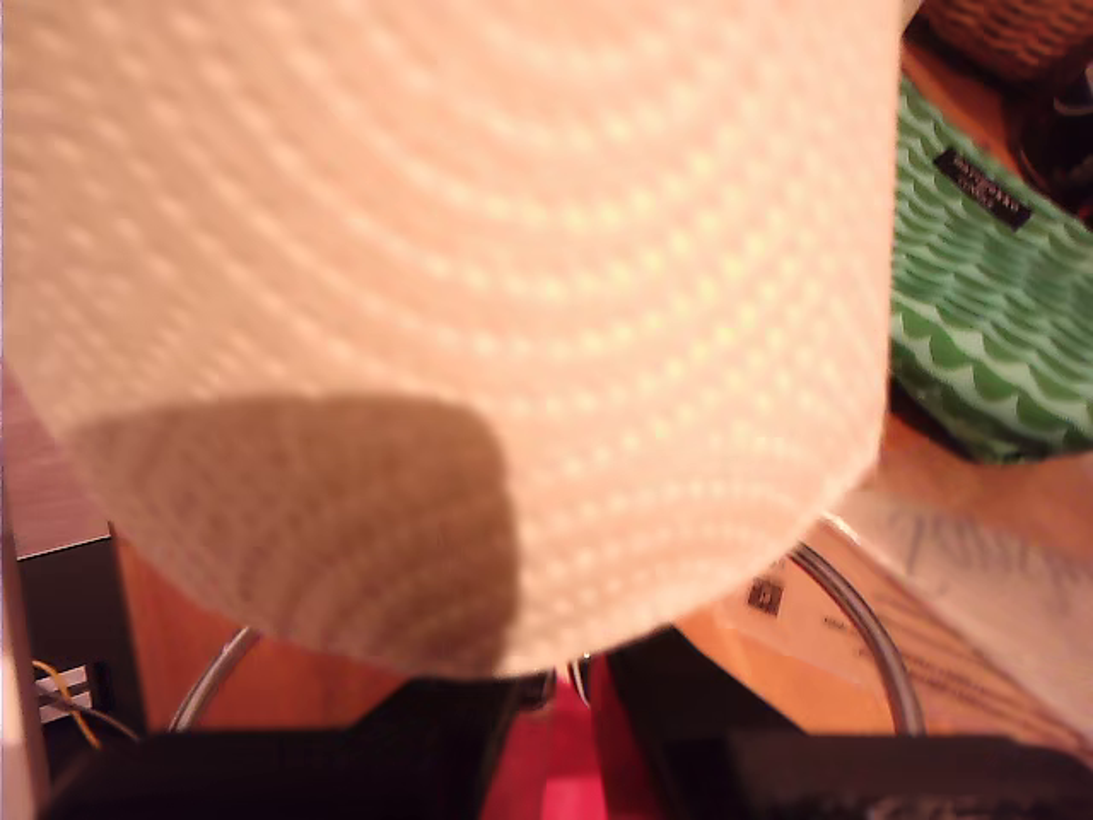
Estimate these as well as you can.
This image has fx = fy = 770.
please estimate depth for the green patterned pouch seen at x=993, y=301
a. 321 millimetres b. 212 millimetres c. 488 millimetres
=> a.
